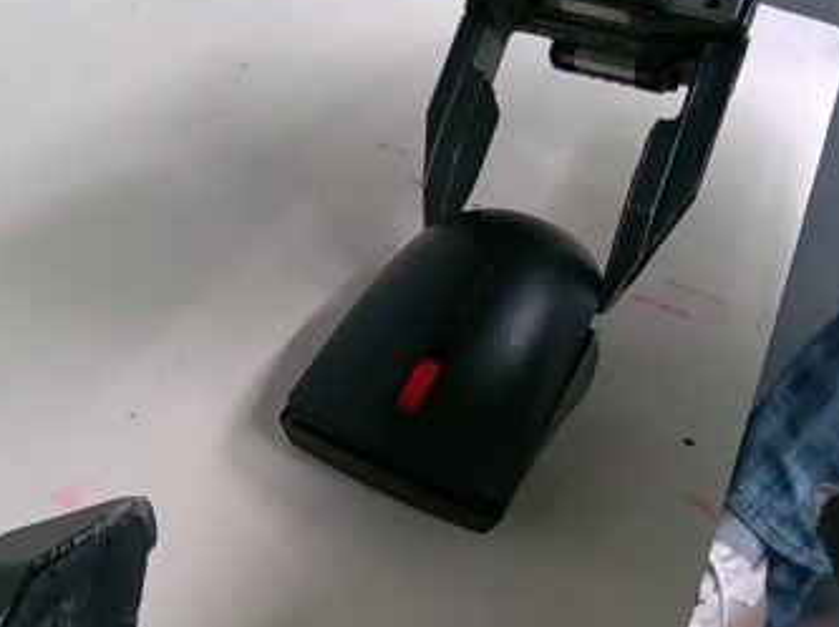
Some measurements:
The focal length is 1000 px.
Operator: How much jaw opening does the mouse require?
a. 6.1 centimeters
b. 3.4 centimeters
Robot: a
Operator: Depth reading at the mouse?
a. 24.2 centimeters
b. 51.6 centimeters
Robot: a
